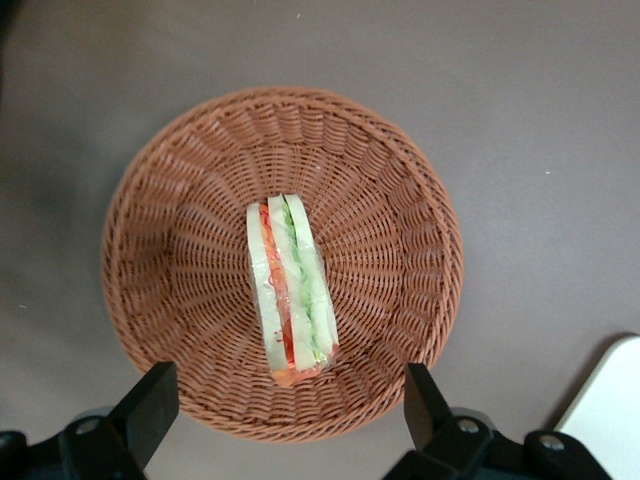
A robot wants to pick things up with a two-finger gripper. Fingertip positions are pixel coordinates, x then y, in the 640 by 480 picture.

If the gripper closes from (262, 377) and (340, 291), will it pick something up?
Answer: Yes

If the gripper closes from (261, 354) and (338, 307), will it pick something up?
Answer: Yes

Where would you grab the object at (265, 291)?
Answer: [[255, 329], [340, 306]]

